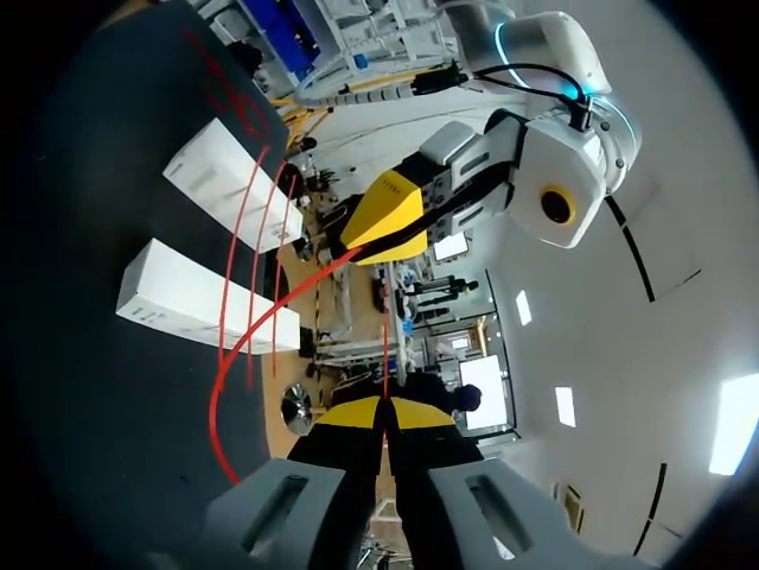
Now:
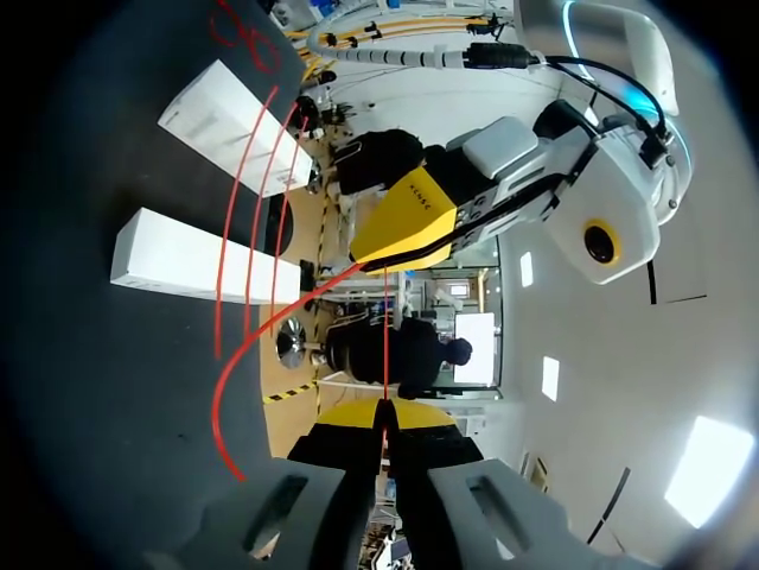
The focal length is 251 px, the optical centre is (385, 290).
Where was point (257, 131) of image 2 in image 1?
[252, 185]
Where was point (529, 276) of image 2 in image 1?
[527, 314]
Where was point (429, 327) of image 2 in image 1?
[435, 378]
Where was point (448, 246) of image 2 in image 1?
[424, 233]
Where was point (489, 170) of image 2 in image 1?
[440, 158]
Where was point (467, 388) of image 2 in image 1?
[483, 436]
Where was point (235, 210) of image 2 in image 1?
[234, 263]
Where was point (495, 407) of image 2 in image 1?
[514, 449]
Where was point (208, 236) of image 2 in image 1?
[212, 274]
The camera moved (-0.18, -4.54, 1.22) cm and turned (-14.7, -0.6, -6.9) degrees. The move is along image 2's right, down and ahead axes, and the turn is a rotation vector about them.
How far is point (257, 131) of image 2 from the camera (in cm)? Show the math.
Same point in image 1: (252, 185)
Lens distortion: too large to triangulate
Depth by eye ≈ 26.6 cm
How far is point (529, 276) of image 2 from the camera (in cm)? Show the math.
Same point in image 1: (527, 314)
Lens distortion: too large to triangulate
Depth by eye ≈ 395.9 cm
